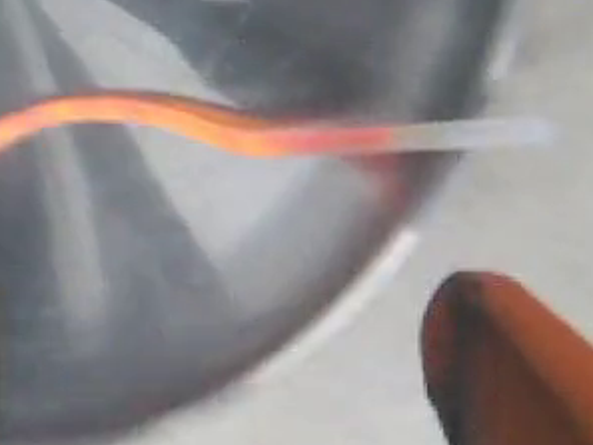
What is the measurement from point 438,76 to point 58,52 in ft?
0.299

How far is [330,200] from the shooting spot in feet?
0.669

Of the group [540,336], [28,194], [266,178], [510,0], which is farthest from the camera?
[28,194]

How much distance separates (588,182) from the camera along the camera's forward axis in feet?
0.625

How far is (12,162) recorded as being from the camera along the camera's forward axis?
23.4 centimetres

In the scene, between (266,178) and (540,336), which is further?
(266,178)

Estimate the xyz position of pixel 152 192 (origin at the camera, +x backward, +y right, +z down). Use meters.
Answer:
(-0.221, -0.032, -0.007)

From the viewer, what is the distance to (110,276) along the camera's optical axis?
22.7 centimetres

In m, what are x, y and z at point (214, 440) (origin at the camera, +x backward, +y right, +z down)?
(-0.227, -0.018, 0.048)

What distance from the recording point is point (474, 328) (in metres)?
0.115

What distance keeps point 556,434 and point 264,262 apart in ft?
0.400

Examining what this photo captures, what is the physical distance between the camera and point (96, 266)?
228mm

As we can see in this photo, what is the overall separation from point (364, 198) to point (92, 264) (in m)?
0.069

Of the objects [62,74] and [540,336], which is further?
[62,74]

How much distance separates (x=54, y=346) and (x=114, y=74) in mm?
65

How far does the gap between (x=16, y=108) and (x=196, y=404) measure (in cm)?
8.0

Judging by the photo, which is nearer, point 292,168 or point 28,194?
point 292,168

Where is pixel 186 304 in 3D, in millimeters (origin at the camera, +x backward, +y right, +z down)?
(-220, -24, 18)

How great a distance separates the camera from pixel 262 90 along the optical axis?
207mm

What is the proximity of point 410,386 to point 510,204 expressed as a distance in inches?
1.70

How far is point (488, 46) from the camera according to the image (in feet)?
0.623

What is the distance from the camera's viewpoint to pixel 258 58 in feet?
0.678

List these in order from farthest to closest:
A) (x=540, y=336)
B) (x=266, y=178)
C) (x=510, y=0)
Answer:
(x=266, y=178)
(x=510, y=0)
(x=540, y=336)
